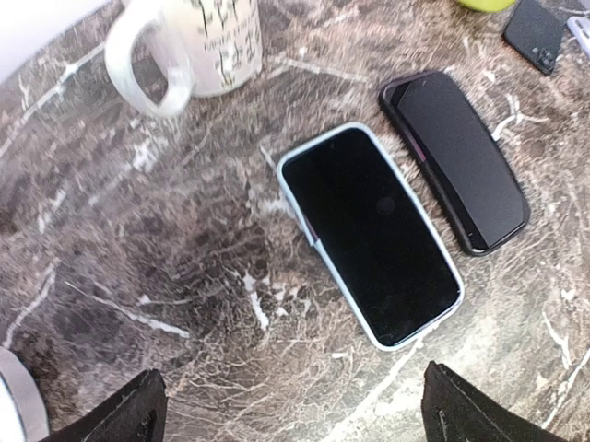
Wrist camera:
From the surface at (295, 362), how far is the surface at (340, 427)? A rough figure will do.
roughly 6 centimeters

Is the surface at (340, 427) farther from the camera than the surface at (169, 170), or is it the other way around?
the surface at (169, 170)

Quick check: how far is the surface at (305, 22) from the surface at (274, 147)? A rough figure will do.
roughly 14 centimeters

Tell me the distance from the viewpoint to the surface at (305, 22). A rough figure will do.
roughly 25 centimeters

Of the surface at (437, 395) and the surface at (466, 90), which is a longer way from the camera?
the surface at (466, 90)

